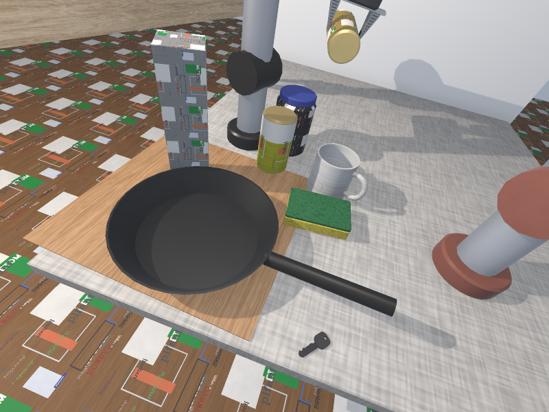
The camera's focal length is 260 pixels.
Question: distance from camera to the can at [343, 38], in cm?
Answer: 52.8 cm

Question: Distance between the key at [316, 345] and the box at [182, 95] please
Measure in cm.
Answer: 38.3 cm

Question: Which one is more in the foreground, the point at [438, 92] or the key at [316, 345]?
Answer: the key at [316, 345]

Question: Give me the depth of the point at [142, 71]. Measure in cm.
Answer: 240.4 cm

